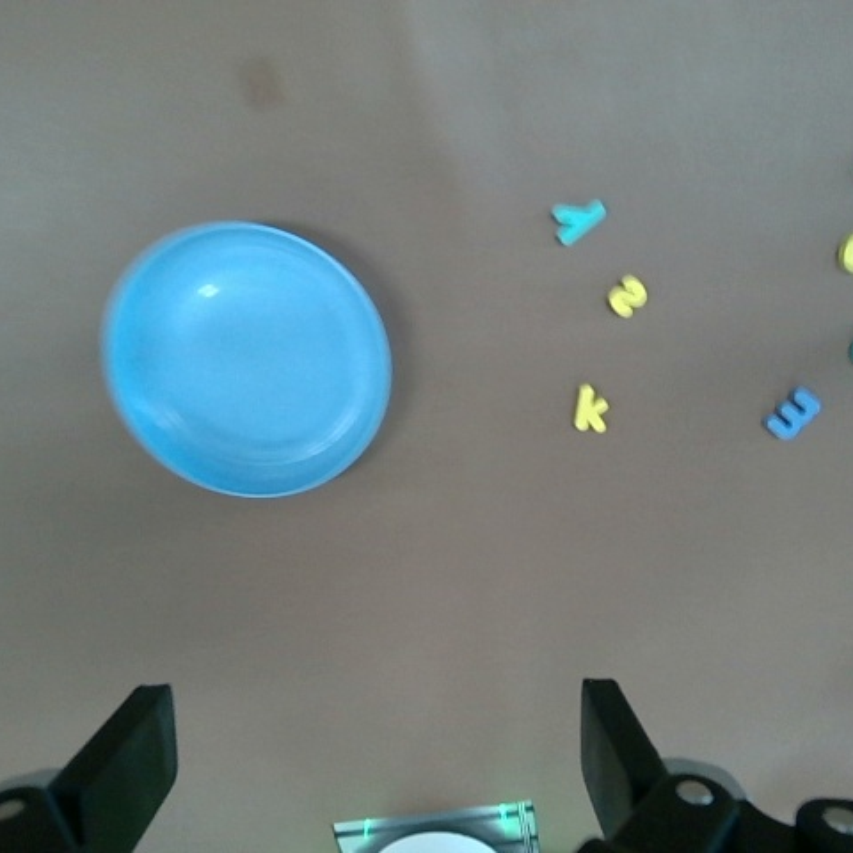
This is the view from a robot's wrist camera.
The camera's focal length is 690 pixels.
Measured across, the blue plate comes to 19.9 cm.
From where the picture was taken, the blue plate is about 50.1 cm away.
